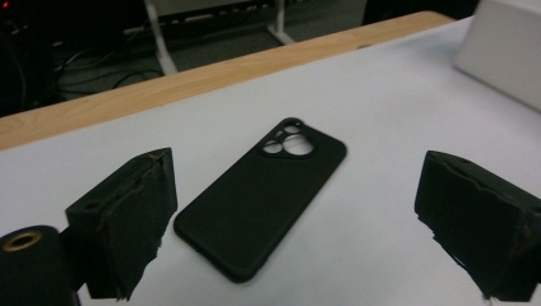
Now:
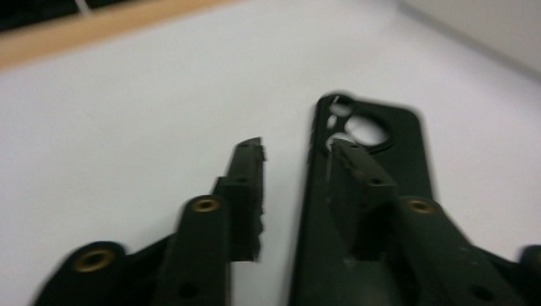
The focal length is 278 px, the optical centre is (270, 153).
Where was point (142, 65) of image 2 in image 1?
[260, 104]
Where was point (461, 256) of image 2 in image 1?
on the gripper
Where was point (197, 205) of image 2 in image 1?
on the gripper
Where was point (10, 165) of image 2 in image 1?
[189, 164]
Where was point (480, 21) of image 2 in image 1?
[524, 83]
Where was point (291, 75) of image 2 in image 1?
[369, 118]
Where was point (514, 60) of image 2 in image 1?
out of view
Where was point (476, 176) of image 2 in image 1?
hidden
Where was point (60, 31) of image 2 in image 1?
[194, 75]
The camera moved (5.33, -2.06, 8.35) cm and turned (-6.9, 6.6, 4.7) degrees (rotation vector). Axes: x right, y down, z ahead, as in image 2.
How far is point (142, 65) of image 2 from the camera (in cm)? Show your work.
Same point in image 1: (260, 104)
Lens distortion: small
Without the rotation = (260, 104) rotated by (6.9, -6.6, -4.7) degrees = (221, 70)
Disparity in x = 221 - 142 = 79 px
Pixels from centre = 221 - 270 = -49 px
Depth = (focal length * move right - pixels from centre * move ahead) / disparity = (278 * 5.33 - (-49) * 8.35) / 79 = (1481.74 - (-409.15)) / 79 = 1890.89 / 79 = 23.9 cm
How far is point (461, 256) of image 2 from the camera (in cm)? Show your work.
Same point in image 1: it moves with the camera, so can't triangulate
Estimated depth ~ 5.6 cm
